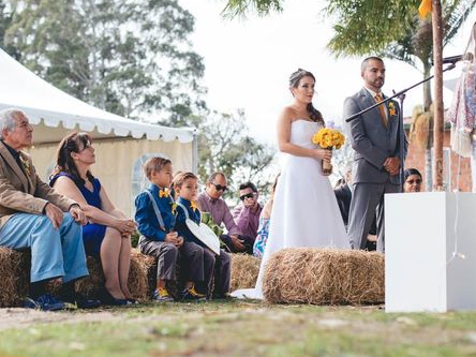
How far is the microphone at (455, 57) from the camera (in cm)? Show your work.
Opposite edges: (441, 62), (473, 55)
True size across the view ≈ 22.5 cm
Size in pixels = √((473 − 441)² + (62 − 55)²) = 33 px
Focal length ≈ 950 px
Depth = focal length × true size / size in pixels = 950 × 22.5 / 33 = 647.7 cm
